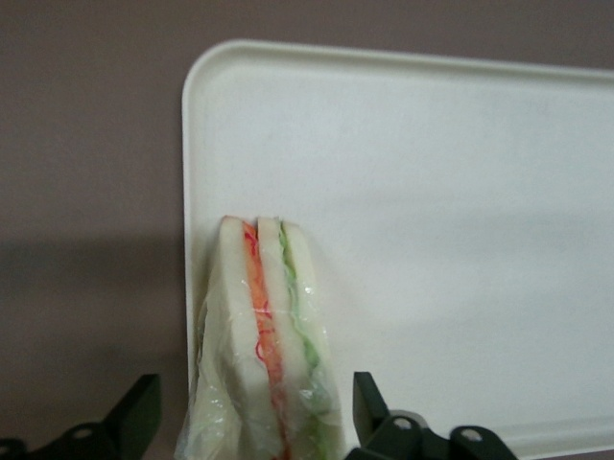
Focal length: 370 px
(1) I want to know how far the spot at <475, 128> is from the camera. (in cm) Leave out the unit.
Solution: 24.9
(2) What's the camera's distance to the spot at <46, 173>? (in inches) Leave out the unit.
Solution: 8.1
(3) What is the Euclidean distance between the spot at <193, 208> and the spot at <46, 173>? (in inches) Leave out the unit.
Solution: 3.2
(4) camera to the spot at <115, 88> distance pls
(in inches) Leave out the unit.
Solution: 8.2
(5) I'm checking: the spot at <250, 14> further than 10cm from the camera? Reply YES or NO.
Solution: YES
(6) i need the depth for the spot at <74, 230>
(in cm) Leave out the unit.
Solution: 20.9
